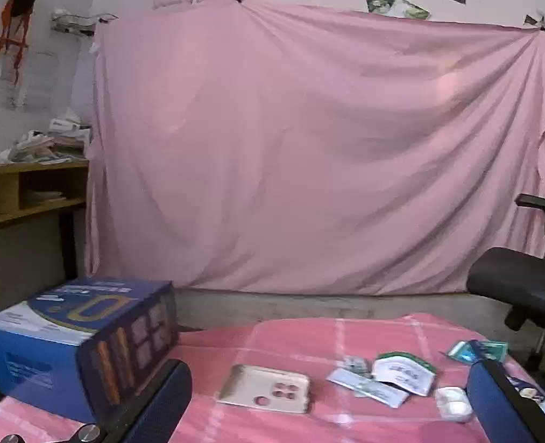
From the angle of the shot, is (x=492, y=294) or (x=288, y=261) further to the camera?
(x=288, y=261)

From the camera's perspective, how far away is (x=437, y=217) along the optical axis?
3.512 ft

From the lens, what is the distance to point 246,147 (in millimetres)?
1171

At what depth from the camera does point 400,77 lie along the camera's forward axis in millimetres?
1056

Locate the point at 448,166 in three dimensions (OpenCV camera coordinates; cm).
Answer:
(62.0, -21.6, 105.8)

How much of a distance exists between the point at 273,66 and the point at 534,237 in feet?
3.911

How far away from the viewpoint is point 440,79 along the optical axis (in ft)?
3.363

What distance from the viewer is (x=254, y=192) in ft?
3.894

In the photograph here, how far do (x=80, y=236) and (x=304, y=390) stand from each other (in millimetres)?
1470

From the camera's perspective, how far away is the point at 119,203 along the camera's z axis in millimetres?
1206

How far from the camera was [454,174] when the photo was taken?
105.1cm

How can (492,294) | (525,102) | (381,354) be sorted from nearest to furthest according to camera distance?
(381,354), (492,294), (525,102)

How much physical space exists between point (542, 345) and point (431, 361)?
0.716m

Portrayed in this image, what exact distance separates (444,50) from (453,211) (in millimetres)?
628

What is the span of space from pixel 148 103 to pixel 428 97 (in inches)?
41.07

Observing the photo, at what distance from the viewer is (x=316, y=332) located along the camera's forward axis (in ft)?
1.269

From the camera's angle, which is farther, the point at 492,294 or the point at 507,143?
the point at 507,143

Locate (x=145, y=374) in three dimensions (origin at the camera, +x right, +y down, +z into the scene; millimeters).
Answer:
(-127, 139, 275)

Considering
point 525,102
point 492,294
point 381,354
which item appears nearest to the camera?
point 381,354

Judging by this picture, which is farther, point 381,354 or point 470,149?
point 470,149

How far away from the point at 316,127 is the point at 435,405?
1.024 m

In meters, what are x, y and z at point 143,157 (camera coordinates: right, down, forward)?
(-0.503, -0.257, 1.204)

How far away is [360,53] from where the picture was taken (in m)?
1.070
